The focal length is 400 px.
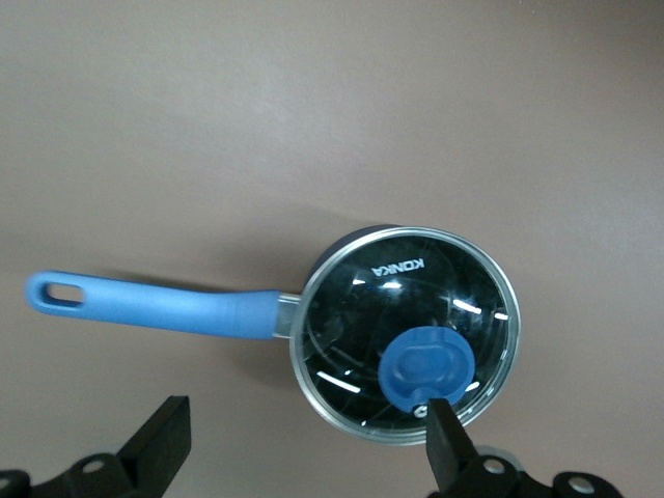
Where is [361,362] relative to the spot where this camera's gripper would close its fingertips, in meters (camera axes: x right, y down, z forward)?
(0.029, 0.015, 0.122)

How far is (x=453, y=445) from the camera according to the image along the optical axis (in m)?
0.116

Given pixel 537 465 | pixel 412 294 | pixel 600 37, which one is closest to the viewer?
pixel 412 294

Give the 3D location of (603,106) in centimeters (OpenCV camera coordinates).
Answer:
(24.3, -13.4, 36.1)

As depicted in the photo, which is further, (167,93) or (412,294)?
(167,93)

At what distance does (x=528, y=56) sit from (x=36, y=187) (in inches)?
17.21

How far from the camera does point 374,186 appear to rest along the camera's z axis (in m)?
0.358

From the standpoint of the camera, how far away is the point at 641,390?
0.416 meters

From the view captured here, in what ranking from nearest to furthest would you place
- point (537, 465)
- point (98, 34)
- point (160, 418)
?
point (160, 418) → point (98, 34) → point (537, 465)

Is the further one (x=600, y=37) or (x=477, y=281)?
(x=600, y=37)

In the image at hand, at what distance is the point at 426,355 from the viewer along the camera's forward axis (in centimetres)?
24.4

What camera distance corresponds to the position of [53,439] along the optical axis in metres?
0.375

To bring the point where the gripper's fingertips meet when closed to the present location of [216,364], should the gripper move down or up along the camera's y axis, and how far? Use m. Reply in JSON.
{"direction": "down", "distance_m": 0.042}

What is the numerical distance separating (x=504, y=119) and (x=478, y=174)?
2.08 inches

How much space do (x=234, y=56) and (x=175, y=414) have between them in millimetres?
294

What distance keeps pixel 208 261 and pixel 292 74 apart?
0.582ft

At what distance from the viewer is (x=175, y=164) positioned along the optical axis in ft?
1.122

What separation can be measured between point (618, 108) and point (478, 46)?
144mm

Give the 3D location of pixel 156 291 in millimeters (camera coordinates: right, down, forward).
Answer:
(-124, 26, 278)

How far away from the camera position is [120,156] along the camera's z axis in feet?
1.107

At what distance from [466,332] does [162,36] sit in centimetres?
33.2

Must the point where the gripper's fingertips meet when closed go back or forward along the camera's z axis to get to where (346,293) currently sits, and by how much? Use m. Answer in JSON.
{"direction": "forward", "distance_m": 0.118}

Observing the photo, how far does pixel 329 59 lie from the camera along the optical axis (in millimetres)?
337

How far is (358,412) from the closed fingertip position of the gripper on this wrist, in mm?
144

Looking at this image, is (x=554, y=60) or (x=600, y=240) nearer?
(x=554, y=60)

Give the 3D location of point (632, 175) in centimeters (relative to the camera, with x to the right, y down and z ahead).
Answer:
(27.9, -7.3, 37.5)

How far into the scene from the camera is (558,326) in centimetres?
39.6
